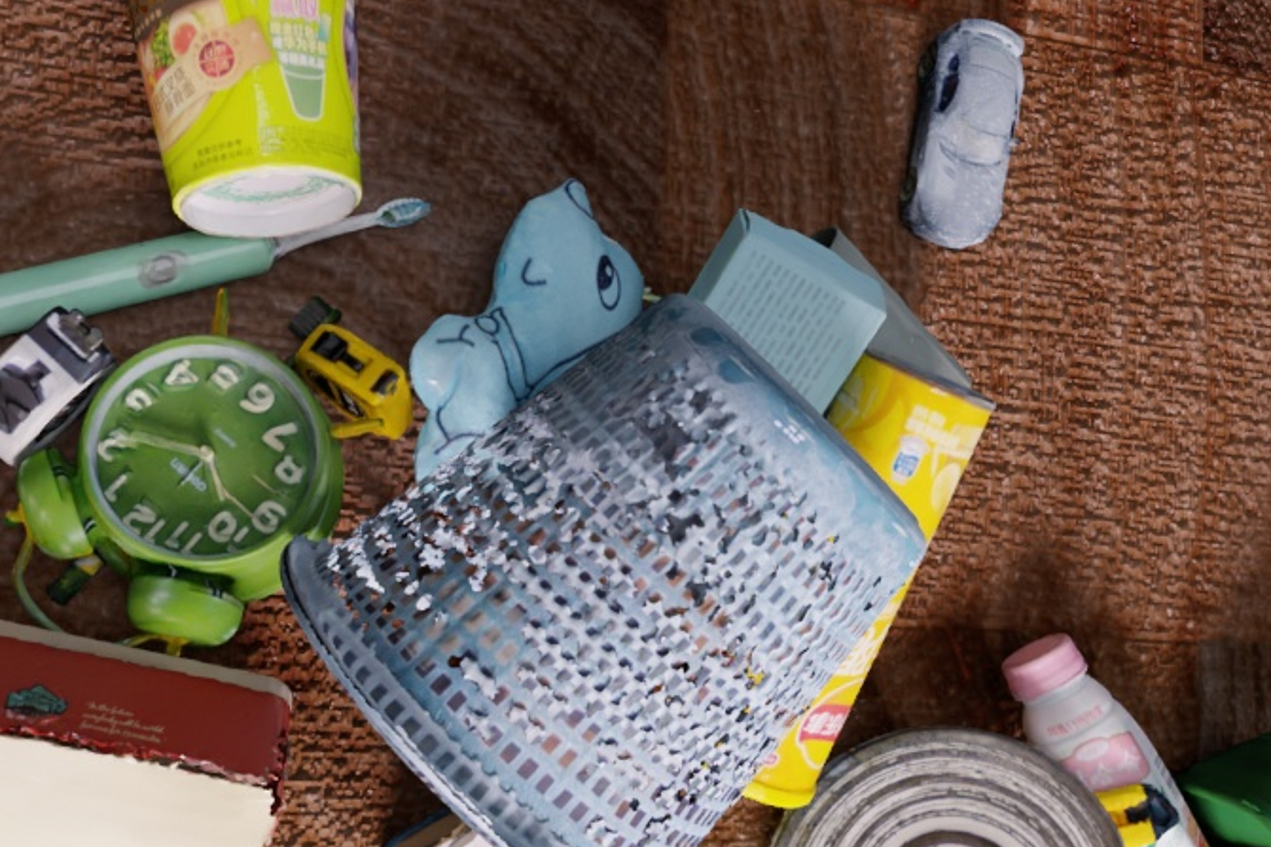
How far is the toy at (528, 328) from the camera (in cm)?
81.8
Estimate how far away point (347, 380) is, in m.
0.78
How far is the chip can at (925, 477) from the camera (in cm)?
82.0
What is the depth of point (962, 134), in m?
0.91
